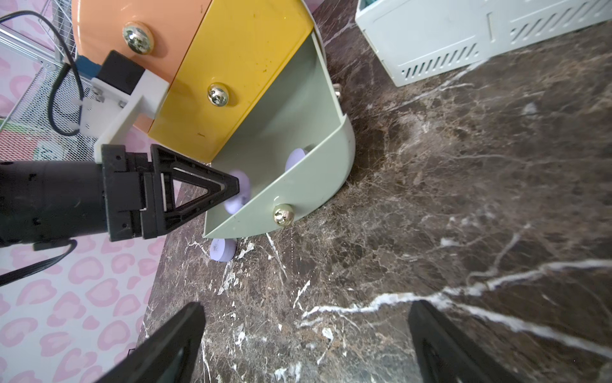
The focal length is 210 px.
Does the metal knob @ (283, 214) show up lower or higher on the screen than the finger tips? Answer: higher
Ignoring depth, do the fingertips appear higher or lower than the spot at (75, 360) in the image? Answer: higher
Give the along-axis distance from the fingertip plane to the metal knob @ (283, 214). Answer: 125 millimeters
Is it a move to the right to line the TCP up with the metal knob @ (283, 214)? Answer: no
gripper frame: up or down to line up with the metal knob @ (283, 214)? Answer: down
